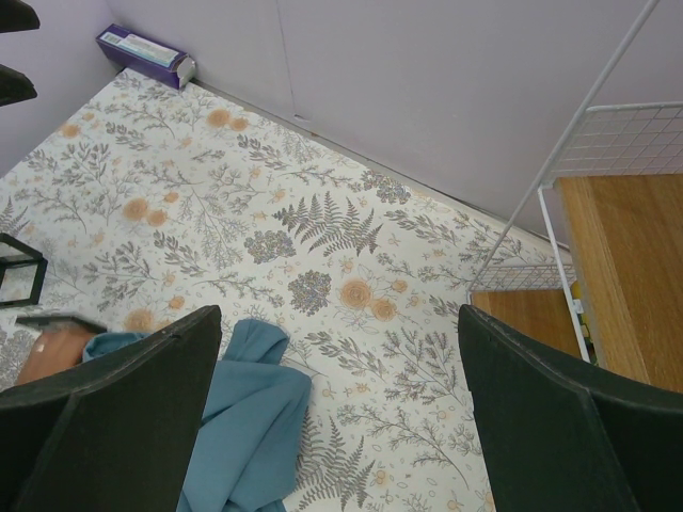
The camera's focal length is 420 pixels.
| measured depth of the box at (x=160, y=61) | 66.6 centimetres |
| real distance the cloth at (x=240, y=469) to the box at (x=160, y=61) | 61.5 centimetres |
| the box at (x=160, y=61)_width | 5.8 centimetres |
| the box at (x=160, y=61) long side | 17.4 centimetres |
